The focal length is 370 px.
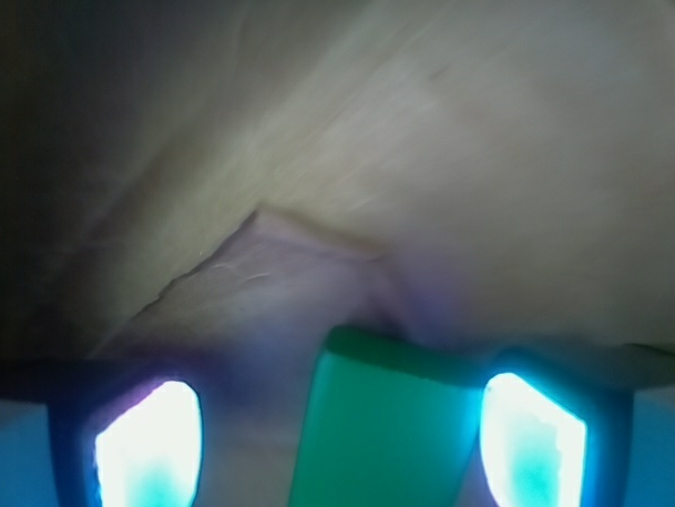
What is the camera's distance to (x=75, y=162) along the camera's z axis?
79 millimetres

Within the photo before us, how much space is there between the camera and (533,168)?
7.6 centimetres

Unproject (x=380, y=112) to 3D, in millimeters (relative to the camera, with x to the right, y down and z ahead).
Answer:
(9, -30, 78)

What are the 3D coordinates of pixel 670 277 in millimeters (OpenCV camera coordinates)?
(73, 5, 75)

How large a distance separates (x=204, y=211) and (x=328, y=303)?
35mm

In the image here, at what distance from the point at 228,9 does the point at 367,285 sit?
67 millimetres

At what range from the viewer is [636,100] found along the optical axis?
73 mm

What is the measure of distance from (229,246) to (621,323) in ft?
0.288

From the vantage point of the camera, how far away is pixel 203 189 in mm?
80

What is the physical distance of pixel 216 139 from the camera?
0.259 feet

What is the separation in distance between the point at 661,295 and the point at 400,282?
5.7 cm

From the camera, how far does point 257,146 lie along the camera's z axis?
7.9 cm

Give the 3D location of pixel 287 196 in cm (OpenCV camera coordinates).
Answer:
(-1.1, -1.2, 8.0)

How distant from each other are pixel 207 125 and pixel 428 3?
0.178 feet

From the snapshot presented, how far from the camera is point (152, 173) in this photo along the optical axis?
0.079 m

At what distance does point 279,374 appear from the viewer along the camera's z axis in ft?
0.273

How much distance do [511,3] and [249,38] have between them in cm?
5.6

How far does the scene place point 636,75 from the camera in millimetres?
72
